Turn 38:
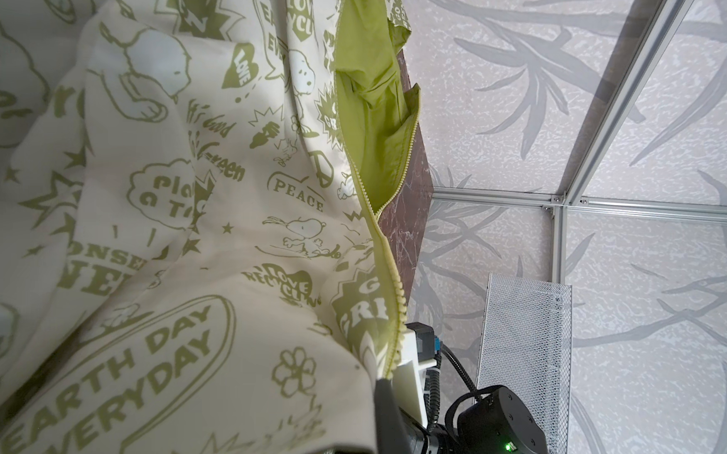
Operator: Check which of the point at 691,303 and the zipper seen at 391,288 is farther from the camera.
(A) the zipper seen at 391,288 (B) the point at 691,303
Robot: B
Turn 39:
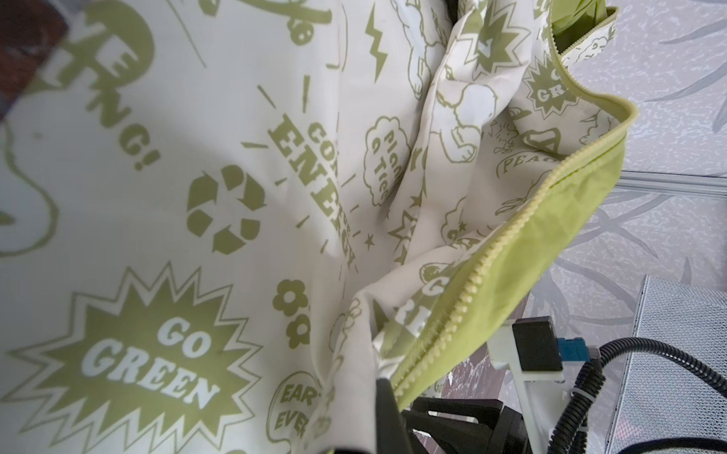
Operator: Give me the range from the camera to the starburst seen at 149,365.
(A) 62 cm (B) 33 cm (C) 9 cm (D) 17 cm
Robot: C
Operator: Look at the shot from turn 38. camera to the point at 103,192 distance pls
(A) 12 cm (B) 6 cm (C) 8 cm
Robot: A
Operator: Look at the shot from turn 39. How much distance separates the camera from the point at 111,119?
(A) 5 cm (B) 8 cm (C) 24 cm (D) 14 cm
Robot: B
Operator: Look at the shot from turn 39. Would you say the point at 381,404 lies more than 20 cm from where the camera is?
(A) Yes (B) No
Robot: B
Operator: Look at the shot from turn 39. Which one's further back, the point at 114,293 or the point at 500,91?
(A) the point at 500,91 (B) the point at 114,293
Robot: A
